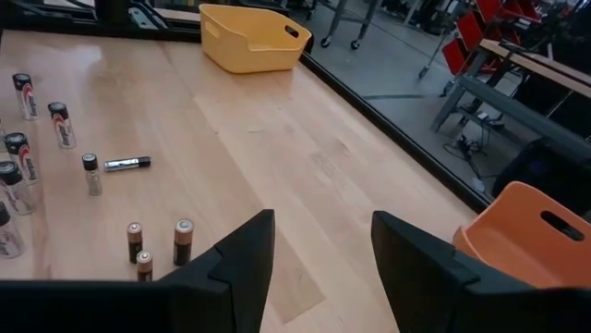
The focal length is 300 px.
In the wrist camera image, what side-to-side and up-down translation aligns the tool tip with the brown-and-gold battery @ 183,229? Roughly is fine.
Jog 0.10 metres left and 0.07 metres down.
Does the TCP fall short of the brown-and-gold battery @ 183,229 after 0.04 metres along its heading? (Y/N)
Y
